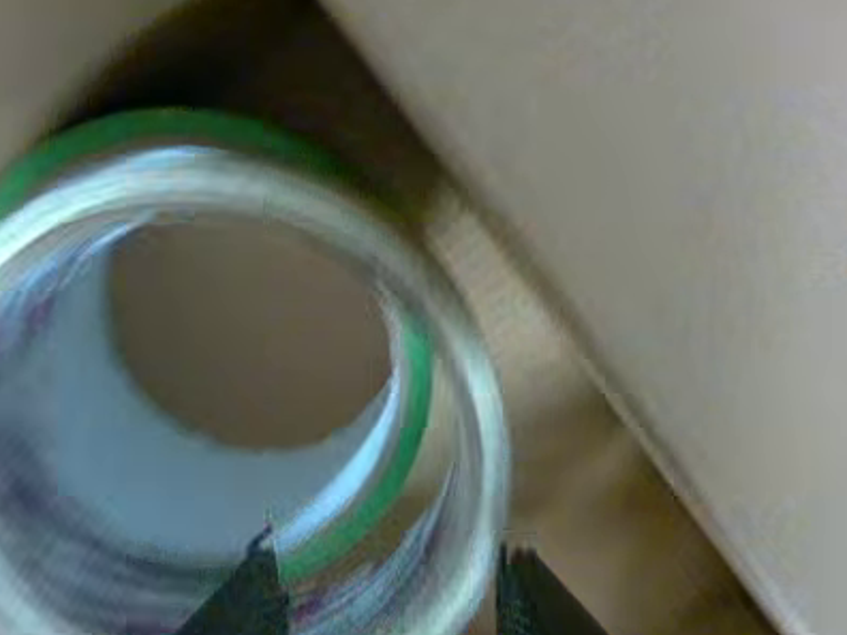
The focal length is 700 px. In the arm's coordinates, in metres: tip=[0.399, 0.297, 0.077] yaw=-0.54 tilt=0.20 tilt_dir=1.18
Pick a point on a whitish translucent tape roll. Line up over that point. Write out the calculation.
Whitish translucent tape roll: at (37, 527)
Where the gripper would land: (399, 470)
Offset right in the image ≈ -0.064 m
Offset up in the image ≈ -0.007 m
Image right, in the arm's axes = (cos(yaw), sin(yaw)) = (cos(-0.54), sin(-0.54)) = (0.858, -0.514)
Image up, in the arm's axes = (-sin(yaw), cos(yaw)) = (0.514, 0.858)
Move = offset right * image right + offset up * image up = -0.064 * (0.858, -0.514) + (-0.007) * (0.514, 0.858) = (-0.059, 0.027) m
Target = tip + move = (0.399, 0.297) + (-0.059, 0.027) = (0.340, 0.324) m
Length of the move = sqrt((-0.059)^2 + 0.027^2) = 0.065 m
Lined up already (within 0.02 m)? 0.065 >= 0.02, so no
